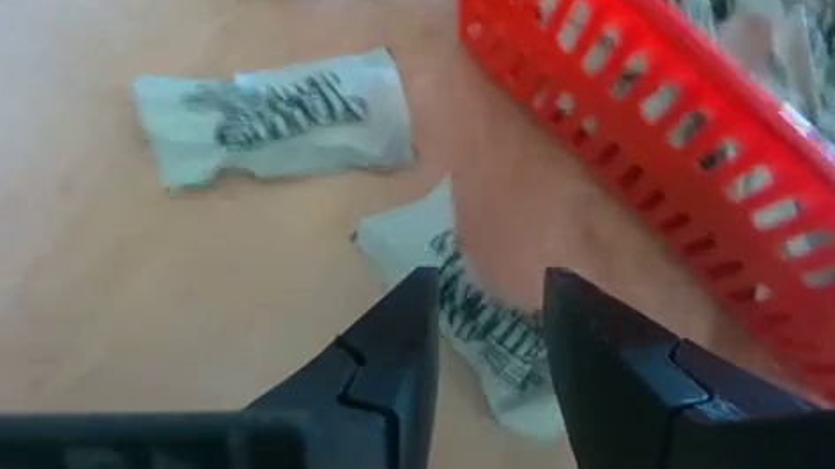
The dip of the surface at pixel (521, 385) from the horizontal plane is 40°.
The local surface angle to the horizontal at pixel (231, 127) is 11°.
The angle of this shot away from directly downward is 23°.
